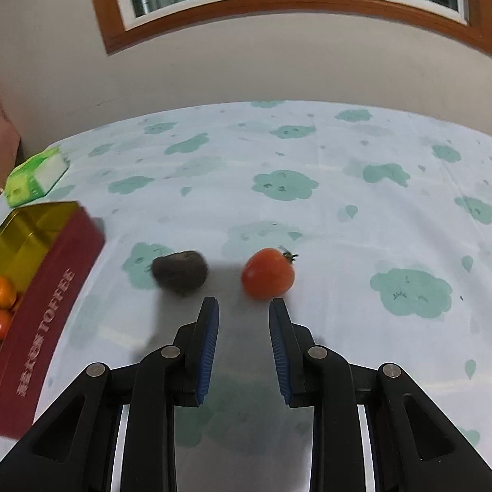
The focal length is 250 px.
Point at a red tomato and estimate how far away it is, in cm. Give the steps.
Location: (268, 273)
Endpoints: (242, 272), (294, 276)
Span in the image = √((294 − 242)² + (276 − 272)²) = 52 px
Physical span ≈ 3.3 cm
Depth = focal length × physical span ÷ span in the image = 250 × 3.3 ÷ 52 = 15.9 cm
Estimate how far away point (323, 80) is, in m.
0.68
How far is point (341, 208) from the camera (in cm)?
20.9
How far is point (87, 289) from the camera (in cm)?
19.1
